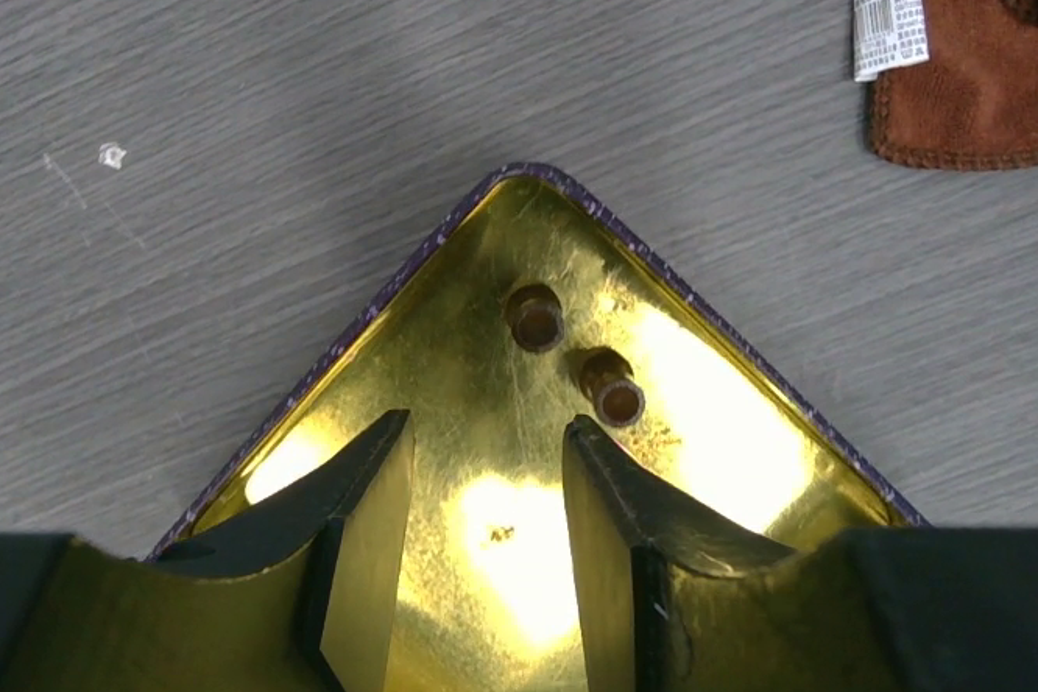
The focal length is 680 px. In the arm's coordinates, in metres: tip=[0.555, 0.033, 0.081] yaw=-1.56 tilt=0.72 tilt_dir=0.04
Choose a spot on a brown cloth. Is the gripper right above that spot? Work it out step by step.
Brown cloth: pixel (1035, 89)
Going straight down, the gripper lands at: (492, 376)
Offset right in the image ≈ 0.151 m
Offset up in the image ≈ 0.083 m
Image right, in the arm's axes = (cos(yaw), sin(yaw)) = (cos(-1.56), sin(-1.56)) = (0.011, -1.000)
Image up, in the arm's axes = (-sin(yaw), cos(yaw)) = (1.000, 0.011)
Move = offset right × image right + offset up × image up = 0.151 × (0.011, -1.000) + 0.083 × (1.000, 0.011) = (0.085, -0.150) m
Target = tip + move = (0.555, 0.033) + (0.085, -0.150) = (0.640, -0.117) m
Length of the move = √(0.085² + (-0.150)²) = 0.172 m
Lined up (within 0.02 m)? 0.172 ≥ 0.02, so no
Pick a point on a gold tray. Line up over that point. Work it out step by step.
Gold tray: pixel (727, 435)
Going straight down, the gripper lands at: (492, 376)
Offset right in the image ≈ 0.073 m
Offset up in the image ≈ -0.019 m
Image right, in the arm's axes = (cos(yaw), sin(yaw)) = (cos(-1.56), sin(-1.56)) = (0.011, -1.000)
Image up, in the arm's axes = (-sin(yaw), cos(yaw)) = (1.000, 0.011)
Move = offset right × image right + offset up × image up = 0.073 × (0.011, -1.000) + (-0.019) × (1.000, 0.011) = (-0.018, -0.073) m
Target = tip + move = (0.555, 0.033) + (-0.018, -0.073) = (0.537, -0.040) m
Length of the move = √((-0.018)² + (-0.073)²) = 0.075 m
Lined up before moving (within 0.02 m)? 0.075 ≥ 0.02, so no
